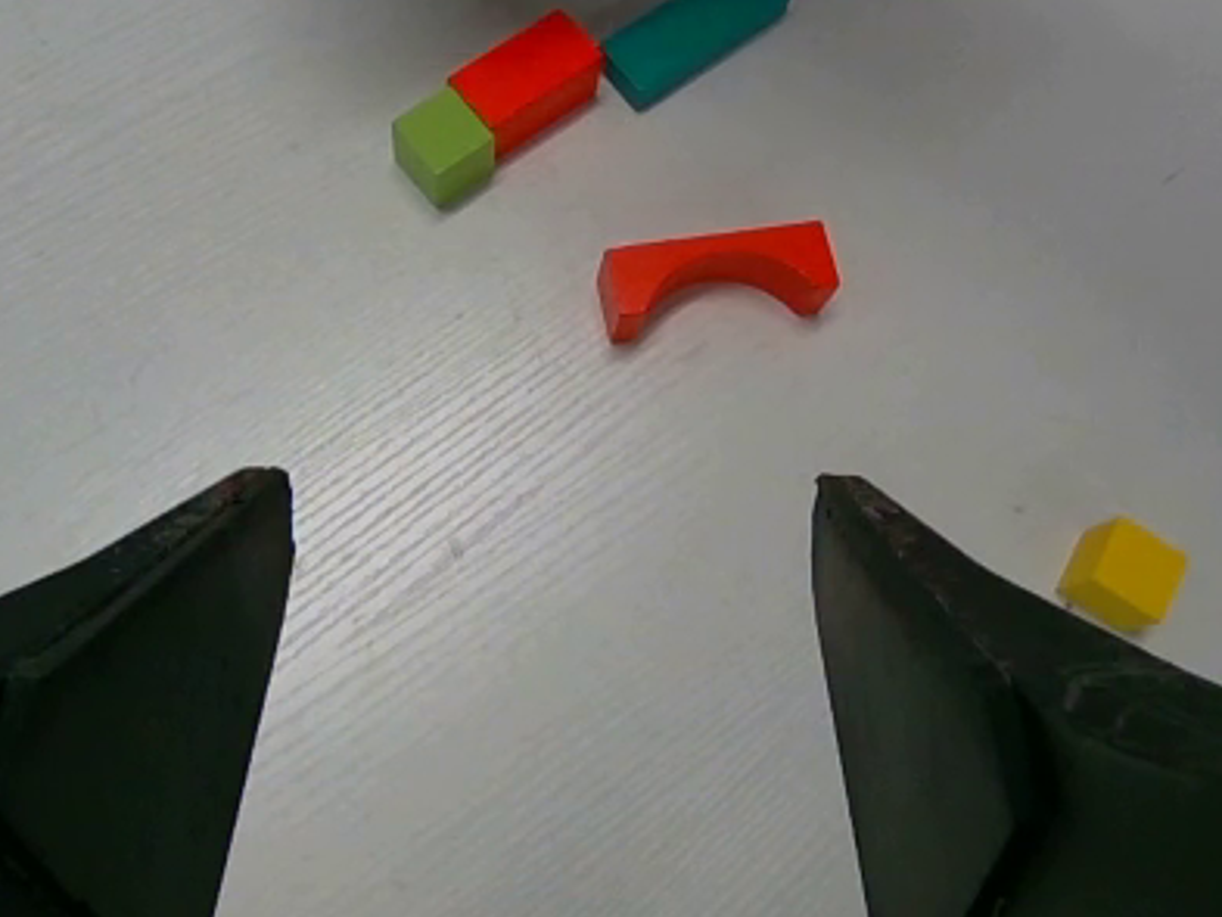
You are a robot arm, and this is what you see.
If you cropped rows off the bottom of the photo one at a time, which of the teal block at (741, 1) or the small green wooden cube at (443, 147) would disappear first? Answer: the small green wooden cube
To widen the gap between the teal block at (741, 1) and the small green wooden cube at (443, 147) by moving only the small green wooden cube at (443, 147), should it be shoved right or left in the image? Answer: left
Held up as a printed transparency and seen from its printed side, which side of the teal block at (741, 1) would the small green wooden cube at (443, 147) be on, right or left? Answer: left
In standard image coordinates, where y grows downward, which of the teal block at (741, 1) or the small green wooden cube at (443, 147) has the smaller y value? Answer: the teal block
